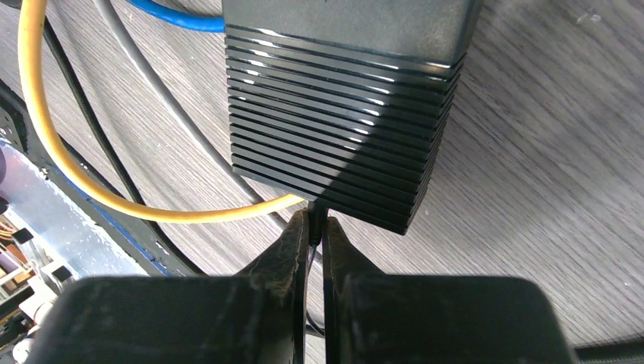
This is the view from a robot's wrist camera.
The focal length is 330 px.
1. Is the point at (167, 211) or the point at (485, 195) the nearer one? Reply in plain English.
The nearer one is the point at (485, 195).
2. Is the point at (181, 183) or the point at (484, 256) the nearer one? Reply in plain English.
The nearer one is the point at (484, 256).
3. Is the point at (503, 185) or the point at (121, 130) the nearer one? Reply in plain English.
The nearer one is the point at (503, 185).
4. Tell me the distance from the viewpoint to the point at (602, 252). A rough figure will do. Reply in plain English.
It's roughly 11 centimeters from the lens.
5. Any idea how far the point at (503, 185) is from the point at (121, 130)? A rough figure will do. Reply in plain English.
Approximately 25 centimeters.
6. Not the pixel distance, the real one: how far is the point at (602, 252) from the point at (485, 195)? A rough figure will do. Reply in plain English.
Approximately 4 centimeters.
